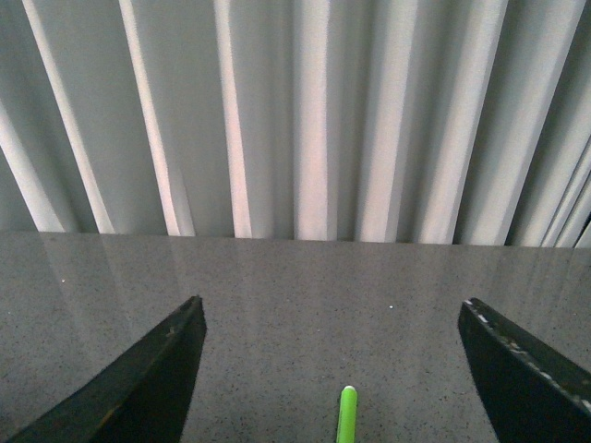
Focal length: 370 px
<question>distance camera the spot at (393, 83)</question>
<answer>about 20.5 in</answer>
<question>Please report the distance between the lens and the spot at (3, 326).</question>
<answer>about 19.0 in</answer>
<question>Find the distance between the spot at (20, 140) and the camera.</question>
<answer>about 23.8 in</answer>
